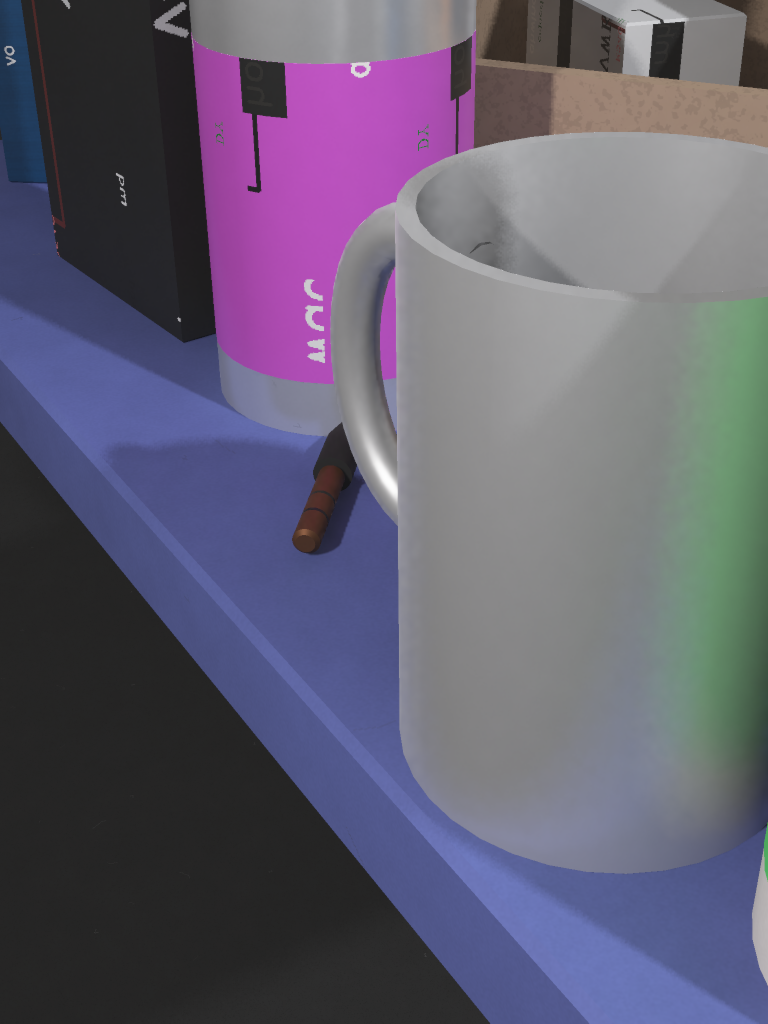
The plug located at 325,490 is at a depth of thirty-two centimetres.
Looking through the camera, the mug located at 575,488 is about nineteen centimetres away.
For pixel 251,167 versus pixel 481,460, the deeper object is pixel 251,167.
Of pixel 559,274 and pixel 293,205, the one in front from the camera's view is pixel 559,274.
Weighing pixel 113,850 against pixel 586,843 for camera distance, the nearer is pixel 586,843.
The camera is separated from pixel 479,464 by twenty centimetres.
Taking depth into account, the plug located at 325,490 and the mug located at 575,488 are thirteen centimetres apart.
